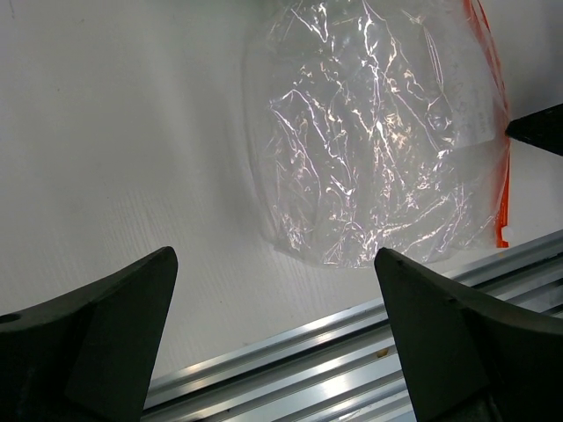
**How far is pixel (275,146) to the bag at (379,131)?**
0.098 m

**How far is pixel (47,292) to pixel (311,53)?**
0.297 m

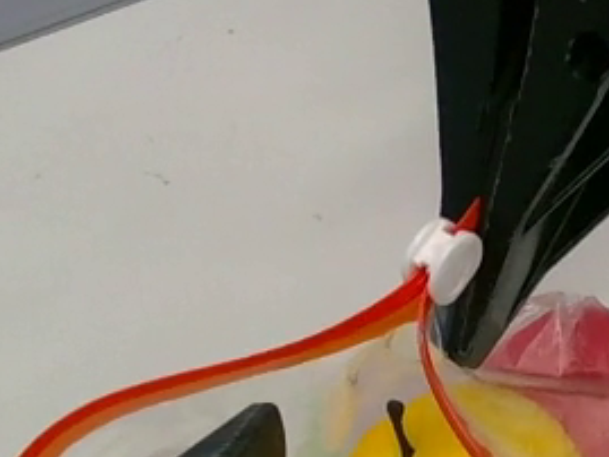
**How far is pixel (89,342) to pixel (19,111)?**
0.224 m

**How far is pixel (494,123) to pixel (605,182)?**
0.047 m

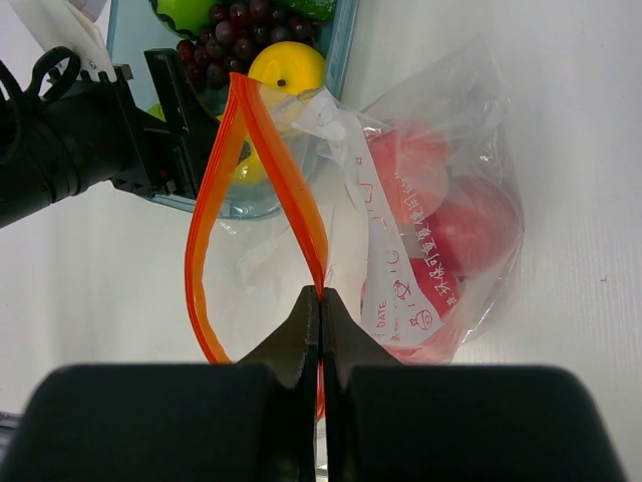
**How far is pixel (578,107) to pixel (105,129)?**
0.356 m

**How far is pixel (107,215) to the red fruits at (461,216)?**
0.447 m

